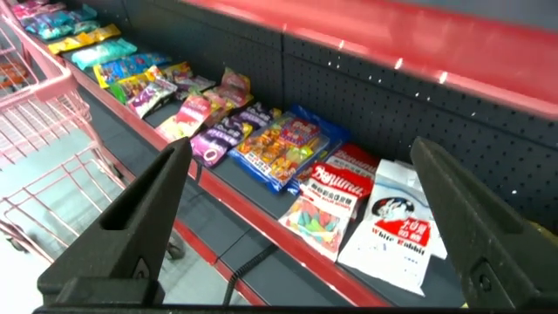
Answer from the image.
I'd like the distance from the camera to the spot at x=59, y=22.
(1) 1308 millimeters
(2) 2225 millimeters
(1) 1308 millimeters
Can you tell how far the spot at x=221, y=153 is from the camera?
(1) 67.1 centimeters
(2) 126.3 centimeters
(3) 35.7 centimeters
(1) 67.1 centimeters
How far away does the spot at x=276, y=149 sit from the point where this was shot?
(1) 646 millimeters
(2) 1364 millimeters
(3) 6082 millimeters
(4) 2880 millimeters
(1) 646 millimeters
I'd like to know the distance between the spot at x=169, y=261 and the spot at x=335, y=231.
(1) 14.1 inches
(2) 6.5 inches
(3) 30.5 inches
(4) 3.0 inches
(3) 30.5 inches
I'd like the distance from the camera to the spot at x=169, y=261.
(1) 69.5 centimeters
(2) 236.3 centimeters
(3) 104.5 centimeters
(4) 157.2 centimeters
(3) 104.5 centimeters
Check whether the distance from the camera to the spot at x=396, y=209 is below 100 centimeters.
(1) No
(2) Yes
(2) Yes
